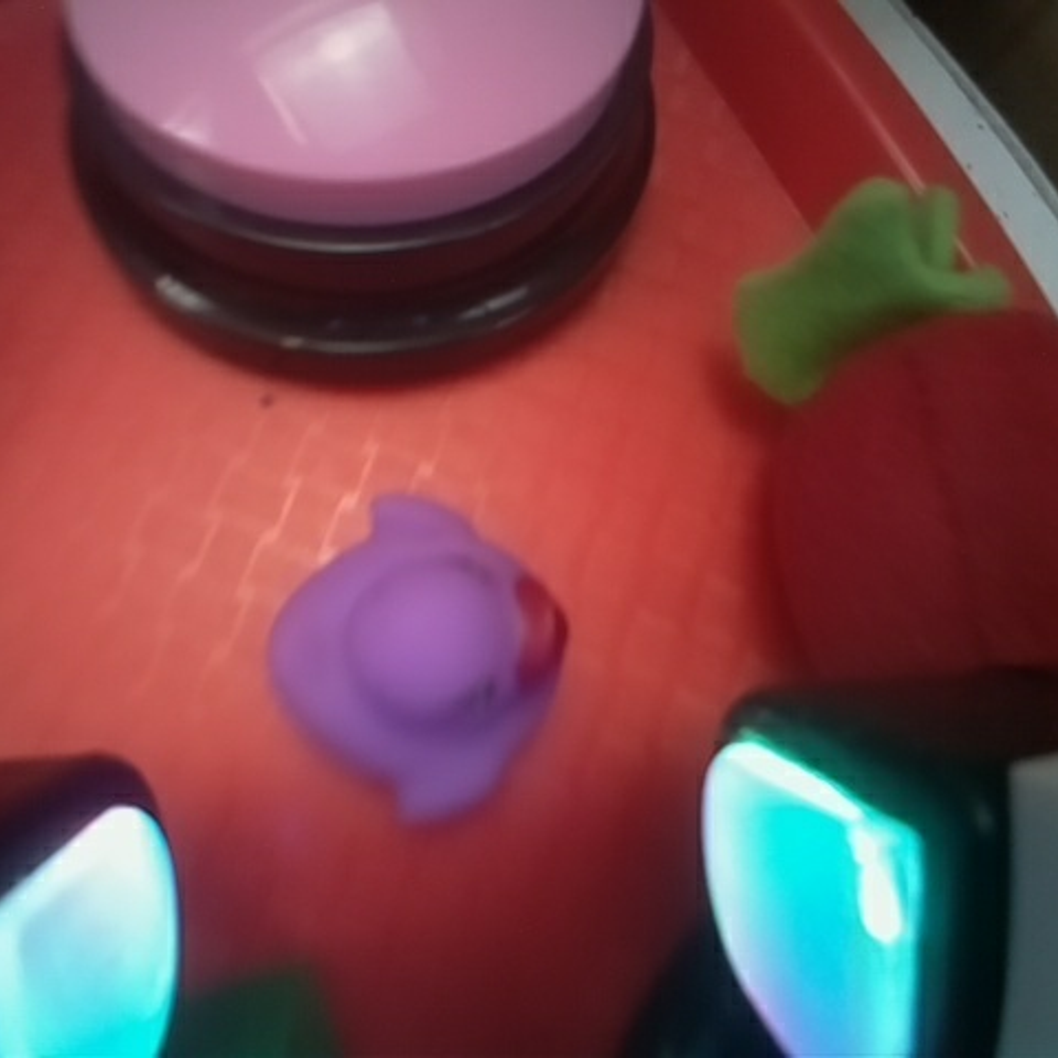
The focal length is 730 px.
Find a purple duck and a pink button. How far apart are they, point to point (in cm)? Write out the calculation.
Purple duck: pixel (419, 649), depth ≈ 7.4 cm
Pink button: pixel (320, 111), depth ≈ 8.1 cm
Gap across the image ≈ 6.1 cm
Depth gap = 8.1 - 7.4 = 0.7 cm
Straight-line distance = √(gap across the image² + depth gap²) = √(6.1² + 0.7²) = 6.1 cm
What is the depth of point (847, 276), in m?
0.079
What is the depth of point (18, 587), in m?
0.096
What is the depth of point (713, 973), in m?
0.088
